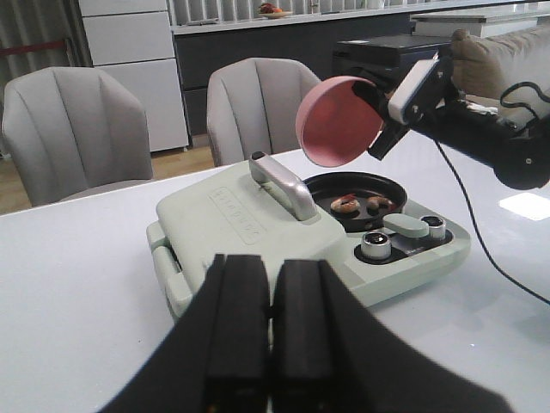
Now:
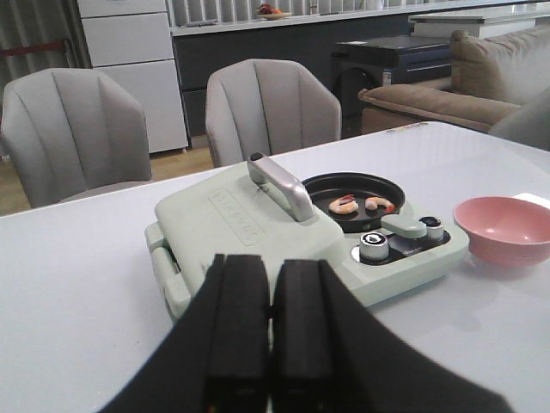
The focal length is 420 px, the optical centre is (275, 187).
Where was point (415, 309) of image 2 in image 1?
[417, 308]
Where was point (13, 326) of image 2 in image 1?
[14, 325]
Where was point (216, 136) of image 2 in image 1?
[218, 135]
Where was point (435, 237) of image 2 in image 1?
[437, 236]
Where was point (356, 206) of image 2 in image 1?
[357, 206]
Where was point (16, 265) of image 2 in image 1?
[17, 264]
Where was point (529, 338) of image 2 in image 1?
[532, 338]
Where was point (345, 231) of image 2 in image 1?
[346, 231]
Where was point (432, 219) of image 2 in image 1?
[434, 219]
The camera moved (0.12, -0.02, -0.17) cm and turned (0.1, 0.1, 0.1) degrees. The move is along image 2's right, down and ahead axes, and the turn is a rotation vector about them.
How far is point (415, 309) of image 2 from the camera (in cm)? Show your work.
Same point in image 1: (417, 308)
Lens distortion: small
Without the rotation = (417, 308) rotated by (-0.1, -0.1, -0.1) degrees = (416, 308)
Disparity in x = 416 - 415 = 1 px, too small to triangulate
Estimated depth ≈ 49.7 cm
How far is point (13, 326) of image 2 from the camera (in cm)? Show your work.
Same point in image 1: (14, 325)
Lens distortion: small
Without the rotation = (14, 325) rotated by (-0.1, -0.1, -0.1) degrees = (13, 326)
Disparity in x = 13 - 13 = 0 px, too small to triangulate
Estimated depth ≈ 52.1 cm
